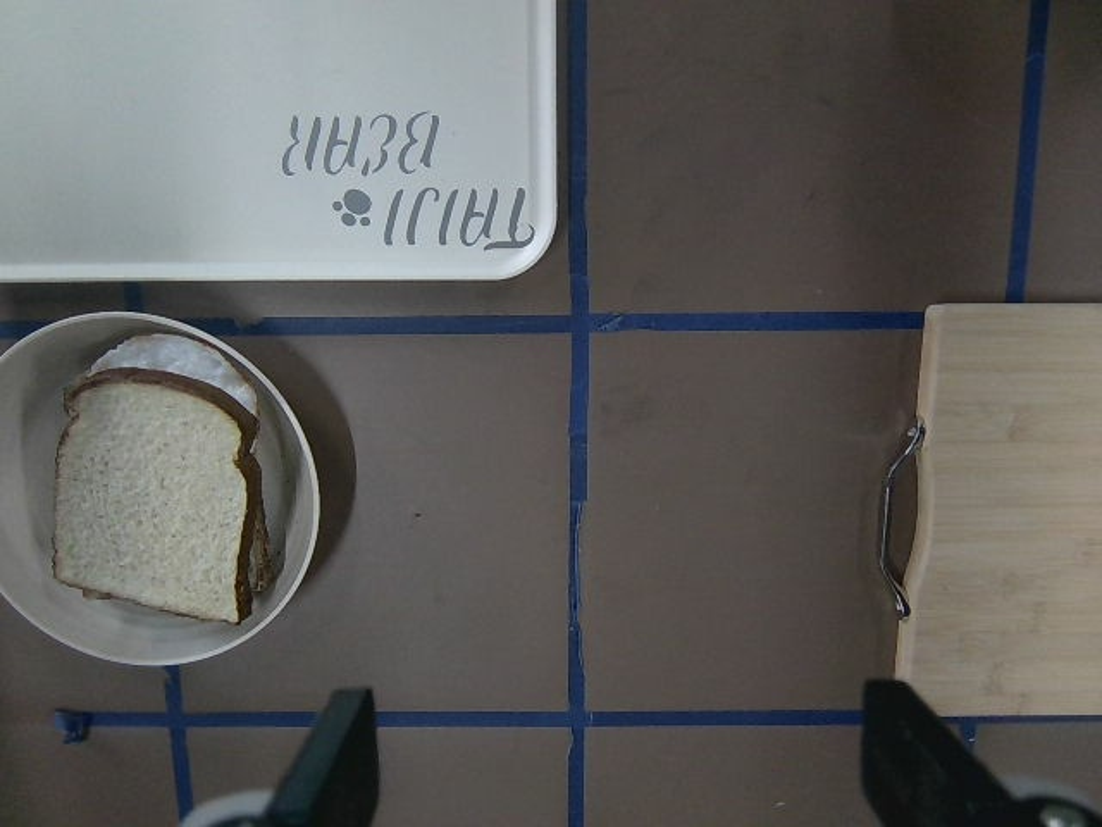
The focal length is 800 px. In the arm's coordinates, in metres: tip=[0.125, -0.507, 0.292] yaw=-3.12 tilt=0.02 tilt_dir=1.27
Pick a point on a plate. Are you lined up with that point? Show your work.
Plate: at (40, 366)
Where the gripper would land: (580, 448)
Gap right in the picture ≈ -0.291 m
Gap up in the picture ≈ 0.056 m
Picture right, in the arm's axes = (cos(yaw), sin(yaw)) = (cos(-3.12), sin(-3.12)) = (-1.000, -0.022)
Picture up, in the arm's axes = (-sin(yaw), cos(yaw)) = (0.022, -1.000)
Move = gap right · picture right + gap up · picture up = -0.291 · (-1.000, -0.022) + 0.056 · (0.022, -1.000) = (0.292, -0.050) m
Goal = tip + move = (0.125, -0.507) + (0.292, -0.050) = (0.417, -0.557) m
Distance to move = √(0.292² + (-0.050)²) = 0.296 m
Lined up (within 0.02 m)? 0.296 ≥ 0.02, so no
